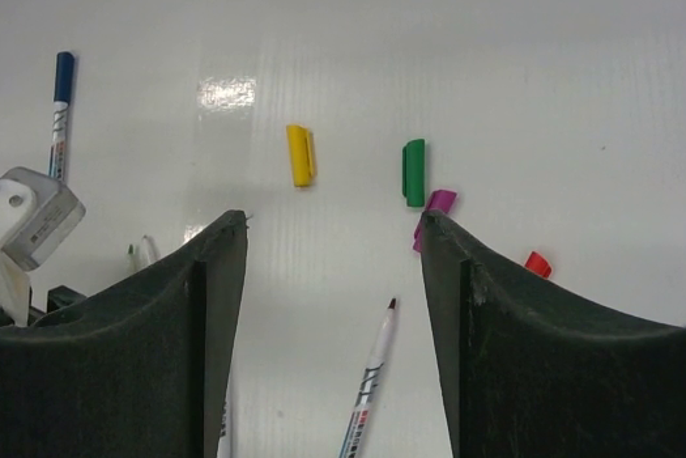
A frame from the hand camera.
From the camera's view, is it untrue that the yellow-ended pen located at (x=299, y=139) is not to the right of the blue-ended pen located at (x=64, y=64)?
yes

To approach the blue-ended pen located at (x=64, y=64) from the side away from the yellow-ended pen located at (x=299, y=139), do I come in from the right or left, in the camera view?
left

